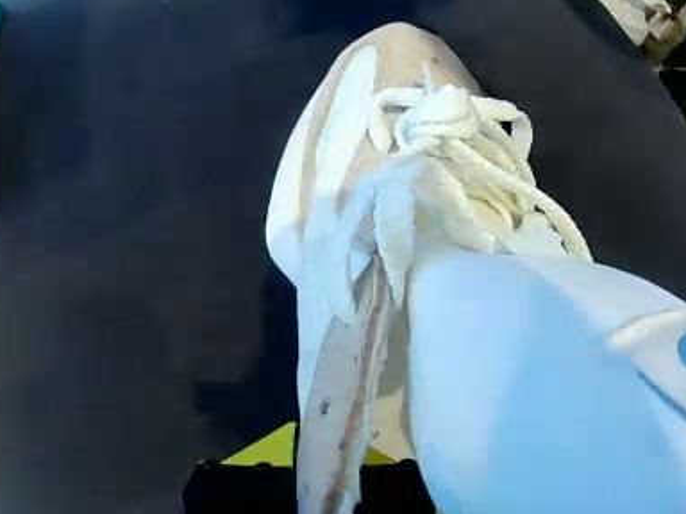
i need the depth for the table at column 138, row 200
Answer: 20.2 cm
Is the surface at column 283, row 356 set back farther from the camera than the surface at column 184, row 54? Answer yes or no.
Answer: no
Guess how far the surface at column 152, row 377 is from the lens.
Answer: 18.0 cm
